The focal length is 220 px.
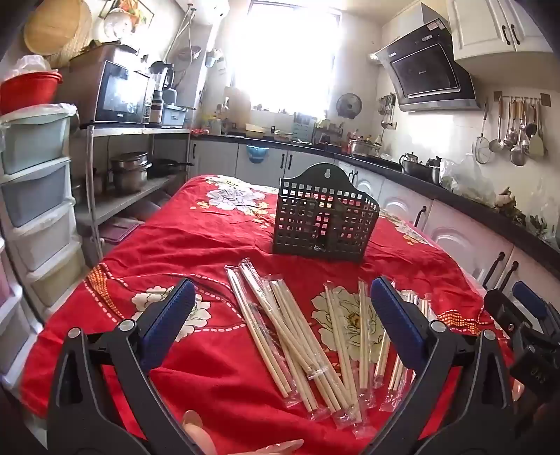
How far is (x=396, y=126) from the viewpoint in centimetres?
169.9

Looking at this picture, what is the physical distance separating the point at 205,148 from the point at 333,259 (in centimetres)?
162.2

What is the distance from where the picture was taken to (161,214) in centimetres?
44.1

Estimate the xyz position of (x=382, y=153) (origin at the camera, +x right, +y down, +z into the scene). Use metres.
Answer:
(1.043, -0.709, 1.928)

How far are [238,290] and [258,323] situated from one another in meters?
0.06

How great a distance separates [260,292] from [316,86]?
97.80 inches

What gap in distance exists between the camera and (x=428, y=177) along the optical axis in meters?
0.85

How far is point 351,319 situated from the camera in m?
0.24

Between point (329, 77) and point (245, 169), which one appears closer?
point (245, 169)

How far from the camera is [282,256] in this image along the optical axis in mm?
362

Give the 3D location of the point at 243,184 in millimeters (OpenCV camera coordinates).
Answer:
(-121, -131, 720)

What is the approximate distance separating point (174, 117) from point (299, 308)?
1600 millimetres

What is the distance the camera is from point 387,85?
1.79 meters

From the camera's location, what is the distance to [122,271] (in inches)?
10.01

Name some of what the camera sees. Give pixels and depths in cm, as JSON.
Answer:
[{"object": "red cloth", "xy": [196, 231], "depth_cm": 38.3}, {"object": "wrapped chopsticks", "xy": [298, 343], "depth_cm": 19.9}]

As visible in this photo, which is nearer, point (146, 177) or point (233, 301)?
point (233, 301)

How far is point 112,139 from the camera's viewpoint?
101.9cm

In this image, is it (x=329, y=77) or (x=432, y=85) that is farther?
(x=329, y=77)
